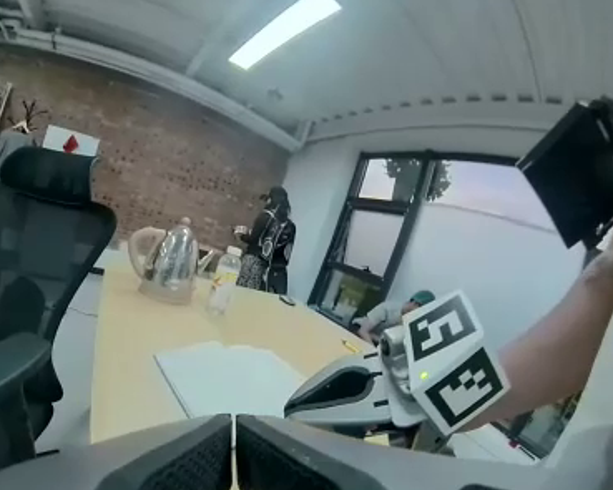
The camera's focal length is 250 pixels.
Distance of the notebook near (x=231, y=374) from the lens?

37.5 cm.

What distance is there between the point at (x=142, y=248) and the point at (x=411, y=261)?

264.2 cm.

The point at (x=215, y=306) farther than the point at (x=115, y=445) by?

60.1 cm.

